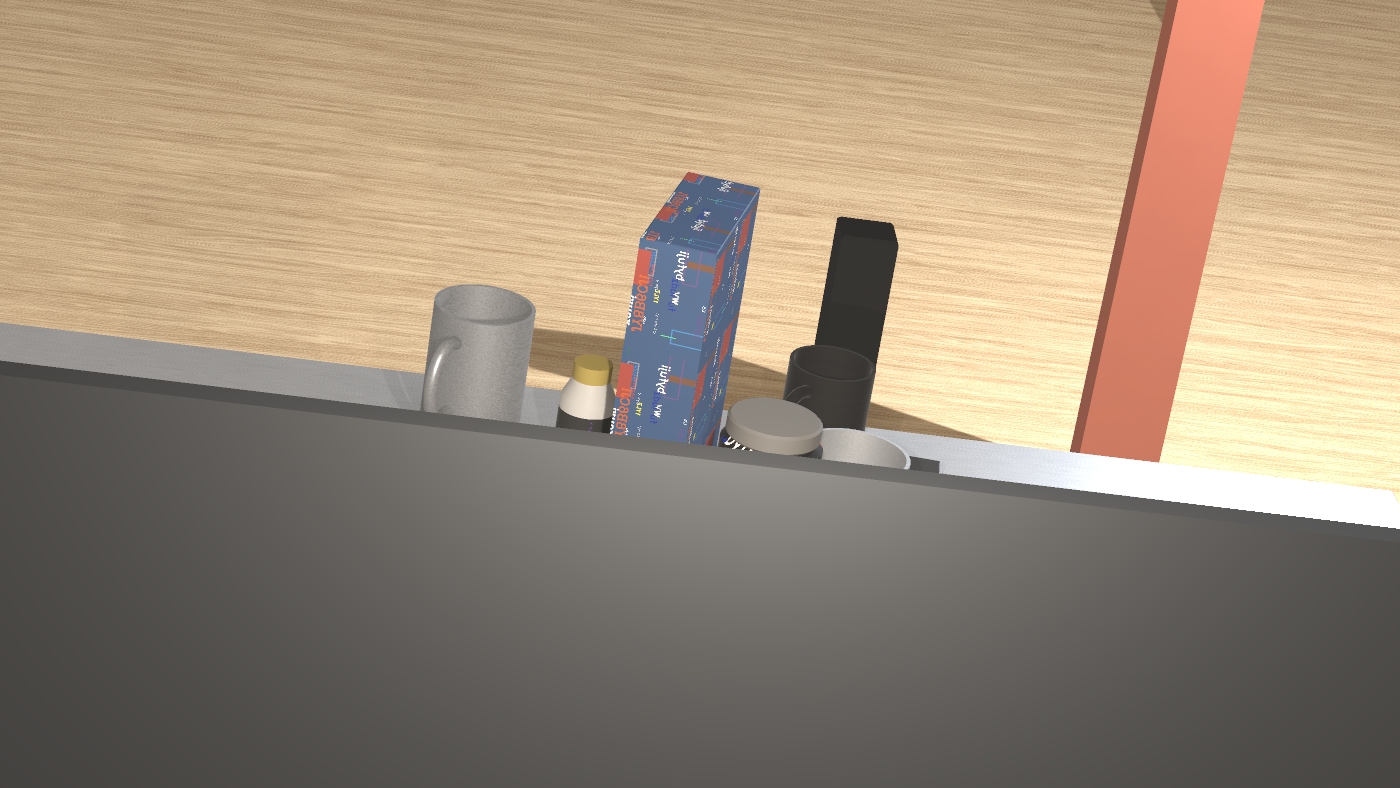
**please estimate depth for the box at pixel (685, 312)
Use a full sentence.**
The box at pixel (685, 312) sits 2.53m from the camera.

**I need the actual distance from the mug at pixel (478, 353) to the box at pixel (685, 312), not the on-screen one. Use a full sentence.**
Going straight from the mug at pixel (478, 353) to the box at pixel (685, 312) covers 0.20m.

**distance from camera to the mug at pixel (478, 353)? Use a full sentence.**
The z-distance from the camera to the mug at pixel (478, 353) is 2.64m.

**Looking at this photo, is pixel (571, 424) farther from the camera than pixel (549, 295)?**
no

**Pixel (411, 359) vs pixel (394, 422): is the first one nearer the camera?**
no

**What's the camera depth reading for pixel (721, 297)? Use a full sentence.**
Pixel (721, 297) sits 2.58m from the camera.

